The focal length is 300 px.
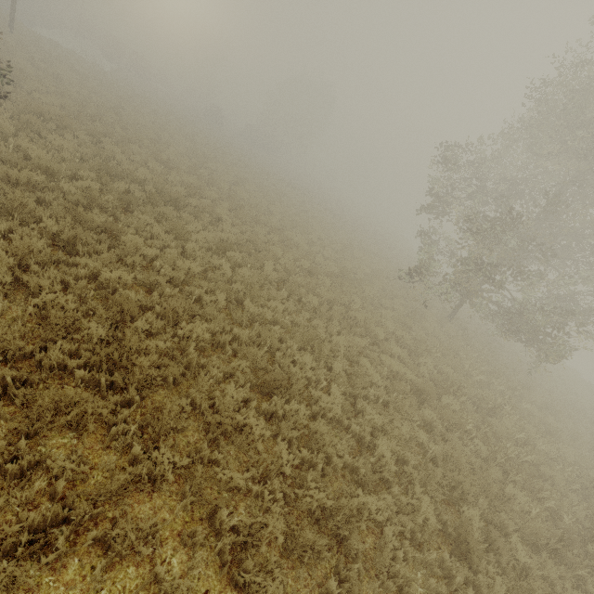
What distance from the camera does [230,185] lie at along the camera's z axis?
1844cm

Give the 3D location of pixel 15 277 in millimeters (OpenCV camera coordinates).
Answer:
(-5005, -338, 5277)

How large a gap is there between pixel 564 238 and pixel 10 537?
67.8ft

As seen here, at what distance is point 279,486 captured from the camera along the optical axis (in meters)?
4.60

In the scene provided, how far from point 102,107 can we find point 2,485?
20.4 metres

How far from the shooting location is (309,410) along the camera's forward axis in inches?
244

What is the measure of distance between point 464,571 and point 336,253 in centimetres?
1474

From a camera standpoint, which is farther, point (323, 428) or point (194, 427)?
point (323, 428)

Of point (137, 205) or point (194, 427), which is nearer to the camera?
point (194, 427)

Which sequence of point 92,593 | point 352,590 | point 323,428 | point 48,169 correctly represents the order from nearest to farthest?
point 92,593 < point 352,590 < point 323,428 < point 48,169

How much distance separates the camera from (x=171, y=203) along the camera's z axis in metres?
11.6

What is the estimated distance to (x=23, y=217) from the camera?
6574mm

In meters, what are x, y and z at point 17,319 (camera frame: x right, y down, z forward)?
(-4.48, 0.36, 4.75)

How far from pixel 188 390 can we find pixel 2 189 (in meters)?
6.54

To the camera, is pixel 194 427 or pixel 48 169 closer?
pixel 194 427

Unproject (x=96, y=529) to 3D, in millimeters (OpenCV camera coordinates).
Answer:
(-2252, 2605, 3328)

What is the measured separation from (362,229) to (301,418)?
95.6 ft

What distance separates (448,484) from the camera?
6.09 meters

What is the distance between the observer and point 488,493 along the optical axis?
6562mm

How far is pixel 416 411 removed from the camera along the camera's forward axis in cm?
835

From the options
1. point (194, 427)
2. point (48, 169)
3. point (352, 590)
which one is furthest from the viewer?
point (48, 169)

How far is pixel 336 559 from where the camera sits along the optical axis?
4.35m
